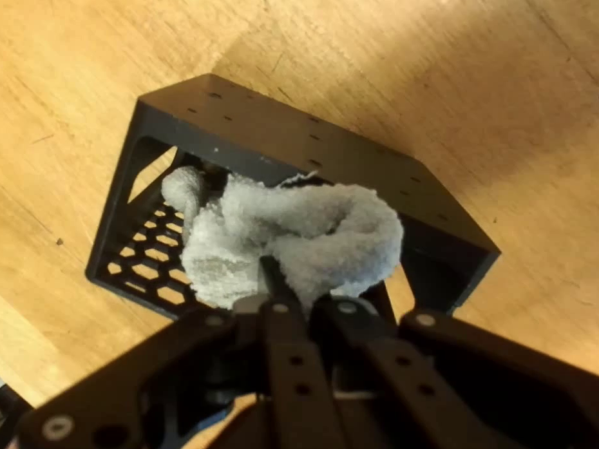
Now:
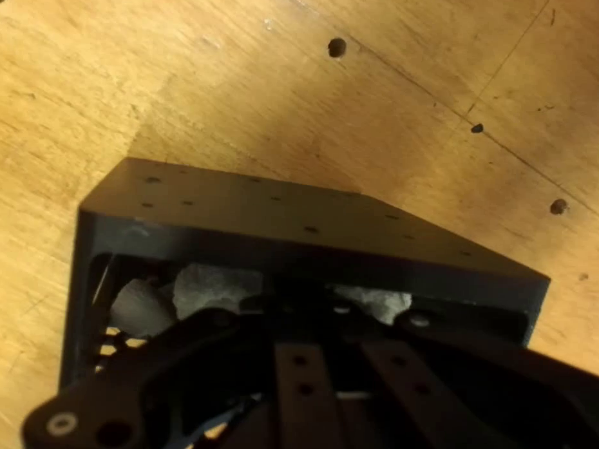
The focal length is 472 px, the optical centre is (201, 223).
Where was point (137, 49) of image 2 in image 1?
out of view
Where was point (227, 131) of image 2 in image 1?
[345, 41]
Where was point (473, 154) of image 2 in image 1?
[592, 122]
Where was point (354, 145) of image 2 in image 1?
[467, 84]
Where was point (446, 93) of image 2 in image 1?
[586, 50]
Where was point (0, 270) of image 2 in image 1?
[117, 121]
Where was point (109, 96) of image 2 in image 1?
out of view
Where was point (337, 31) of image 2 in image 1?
out of view
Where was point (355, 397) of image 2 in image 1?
on the gripper
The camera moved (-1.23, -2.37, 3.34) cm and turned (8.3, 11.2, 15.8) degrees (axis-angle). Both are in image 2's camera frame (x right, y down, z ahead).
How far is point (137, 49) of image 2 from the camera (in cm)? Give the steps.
Same point in image 1: out of view, so can't triangulate
Estimated depth ≈ 23.7 cm
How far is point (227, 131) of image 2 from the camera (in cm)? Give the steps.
Same point in image 1: (345, 41)
Lens distortion: small
Corrected for the turn = (345, 41) rotated by (-8.3, -11.2, -15.8) degrees = (204, 102)
Parallax in y = 102 − 131 = -29 px
Pixels from centre = 102 − 223 = -121 px
Depth = (focal length × move down − pixels from centre × move ahead) ÷ parallax = (472 × (-2.37) − (-121) × 3.34) ÷ (-29) = (-1118.64 − (-404.14)) ÷ (-29) = -714.5 ÷ (-29) = 24.6 cm
